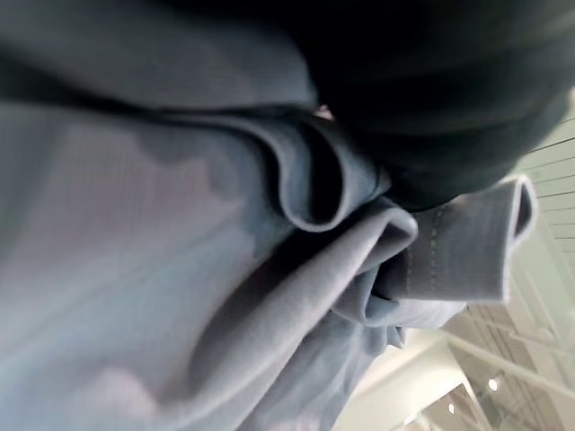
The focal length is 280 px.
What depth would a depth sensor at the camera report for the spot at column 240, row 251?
Maybe 7.1 cm.
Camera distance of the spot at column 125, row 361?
I'd estimate 6.4 cm.
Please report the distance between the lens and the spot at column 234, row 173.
Somewhere near 6.3 cm.
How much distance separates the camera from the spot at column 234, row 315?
7.4 cm, roughly.
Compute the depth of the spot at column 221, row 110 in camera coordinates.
Close to 6.1 cm.
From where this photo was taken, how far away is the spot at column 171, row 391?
Its depth is about 6.6 cm.
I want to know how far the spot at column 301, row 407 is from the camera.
14.5 cm from the camera.
